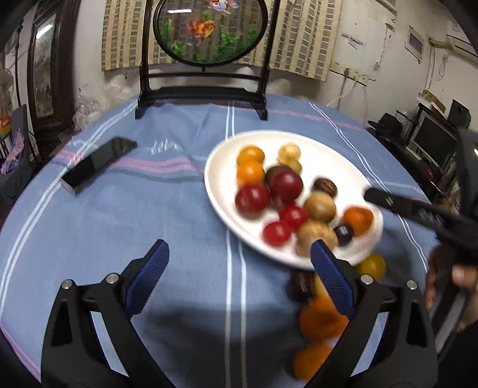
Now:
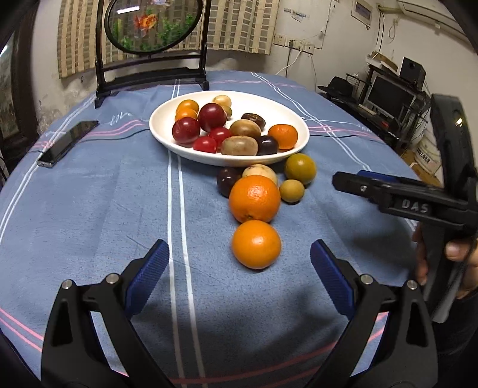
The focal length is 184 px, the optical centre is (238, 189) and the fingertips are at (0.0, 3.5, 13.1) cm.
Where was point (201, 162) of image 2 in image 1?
[270, 256]
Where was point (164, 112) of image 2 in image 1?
[222, 159]
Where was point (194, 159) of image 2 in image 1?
[261, 251]
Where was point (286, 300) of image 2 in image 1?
out of view
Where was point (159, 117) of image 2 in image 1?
[215, 166]
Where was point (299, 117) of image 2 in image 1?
[366, 179]
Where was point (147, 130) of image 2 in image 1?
[199, 182]
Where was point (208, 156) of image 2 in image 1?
[282, 254]
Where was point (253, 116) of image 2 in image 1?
[327, 184]
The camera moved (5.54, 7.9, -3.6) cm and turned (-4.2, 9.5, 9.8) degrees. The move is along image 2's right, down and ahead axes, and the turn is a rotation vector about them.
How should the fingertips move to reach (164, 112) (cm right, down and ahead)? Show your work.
Match in image 1: (222, 159)
Lens distortion: too large to triangulate
Estimated depth ≈ 28.1 cm
Right of the camera ≈ -12.9 cm
Down from the camera ≈ -13.4 cm
From the fingertips = (right, down, depth) - fingertips = (-12.9, -13.4, 28.1) - (0.0, 3.5, 13.1) = (-12.9, -16.9, 15.0) cm
Between the fingers? no
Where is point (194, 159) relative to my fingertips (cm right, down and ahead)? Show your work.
Match in image 1: (261, 251)
Lens distortion: small
Without the rotation = (261, 251) rotated by (4.2, -9.5, -9.8) degrees = (239, 234)
Shift in y = 234 - 159 = 75 px
Pixels from centre = 234 - 189 = 45 px
Depth = (focal length × move down - pixels from centre × move ahead) / shift = (184 × 7.9 - 45 × (-3.6)) / 75 = (1453.6 - (-162)) / 75 = 1615.6 / 75 = 21.5 cm
Right of the camera ≈ -5.4 cm
Down from the camera ≈ -3.6 cm
From the fingertips = (right, down, depth) - fingertips = (-5.4, -3.6, 21.5) - (0.0, 3.5, 13.1) = (-5.4, -7.1, 8.4) cm
Between the fingers? no
